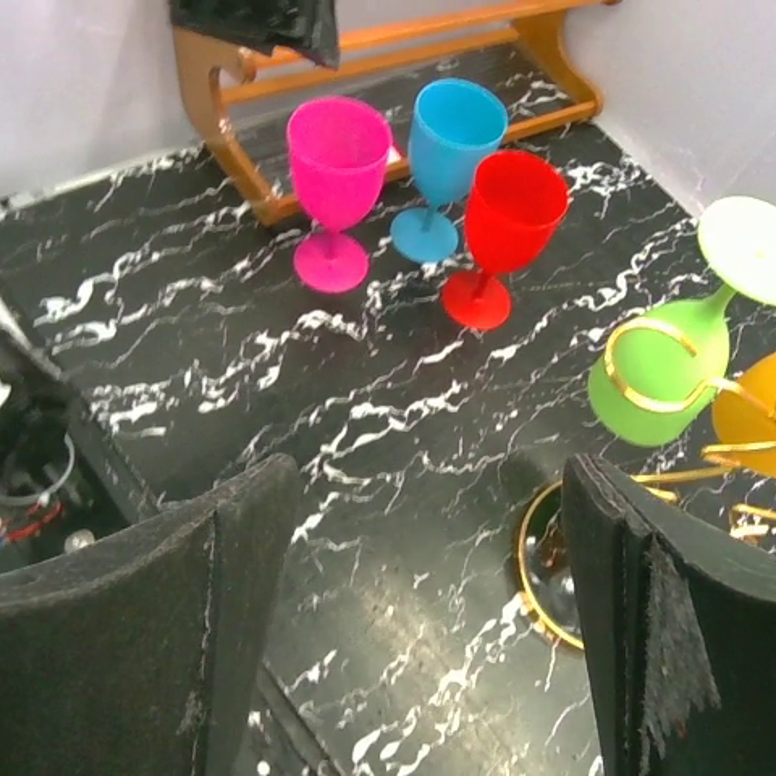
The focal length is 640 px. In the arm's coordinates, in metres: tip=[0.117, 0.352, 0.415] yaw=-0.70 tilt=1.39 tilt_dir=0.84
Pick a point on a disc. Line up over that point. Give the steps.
Disc: at (757, 246)
Going straight down, the gripper lands at: (351, 662)
Gap right in the picture ≈ 0.191 m
Gap up in the picture ≈ 0.178 m
Picture right, in the arm's axes = (cos(yaw), sin(yaw)) = (cos(-0.70), sin(-0.70)) = (0.765, -0.644)
Picture up, in the arm's axes = (-sin(yaw), cos(yaw)) = (0.644, 0.765)
Move = gap right · picture right + gap up · picture up = 0.191 · (0.765, -0.644) + 0.178 · (0.644, 0.765) = (0.261, 0.013) m
Target = tip + move = (0.117, 0.352) + (0.261, 0.013) = (0.378, 0.365) m
Length of the move = √(0.261² + 0.013²) = 0.261 m
Lined up already (within 0.02 m)? 0.261 ≥ 0.02, so no
